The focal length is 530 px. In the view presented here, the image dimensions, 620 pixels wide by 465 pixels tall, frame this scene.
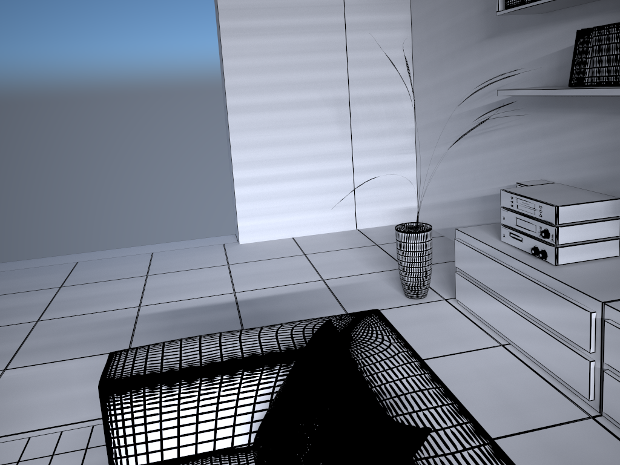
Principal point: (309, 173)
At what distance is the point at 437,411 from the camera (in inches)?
48.4

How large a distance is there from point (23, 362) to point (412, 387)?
2300 mm

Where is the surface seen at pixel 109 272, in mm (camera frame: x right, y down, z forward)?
(-1542, 767, 4111)

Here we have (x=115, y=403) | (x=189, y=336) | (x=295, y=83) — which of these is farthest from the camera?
(x=295, y=83)

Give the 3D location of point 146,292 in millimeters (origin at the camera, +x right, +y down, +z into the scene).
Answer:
(-1119, 813, 3645)

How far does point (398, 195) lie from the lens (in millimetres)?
4899

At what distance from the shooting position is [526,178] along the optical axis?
3.27 m

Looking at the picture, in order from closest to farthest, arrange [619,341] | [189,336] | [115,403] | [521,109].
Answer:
[115,403]
[619,341]
[189,336]
[521,109]

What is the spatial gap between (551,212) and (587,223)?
172 mm

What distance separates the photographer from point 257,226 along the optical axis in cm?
465

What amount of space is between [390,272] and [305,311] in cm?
81

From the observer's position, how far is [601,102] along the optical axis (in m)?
2.61

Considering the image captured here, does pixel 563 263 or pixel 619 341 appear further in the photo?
pixel 563 263

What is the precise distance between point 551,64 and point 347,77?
6.53 feet

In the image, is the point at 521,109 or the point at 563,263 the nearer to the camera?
the point at 563,263

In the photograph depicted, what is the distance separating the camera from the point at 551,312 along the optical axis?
7.31ft

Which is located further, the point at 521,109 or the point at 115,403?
the point at 521,109

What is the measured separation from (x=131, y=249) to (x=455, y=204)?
281 cm

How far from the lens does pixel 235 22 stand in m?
4.37

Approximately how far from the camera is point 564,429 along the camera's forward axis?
6.44ft

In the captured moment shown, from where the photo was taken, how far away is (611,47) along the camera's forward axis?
222cm

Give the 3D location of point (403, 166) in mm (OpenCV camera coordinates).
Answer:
(854, -58, 4870)

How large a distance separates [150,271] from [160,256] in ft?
1.24
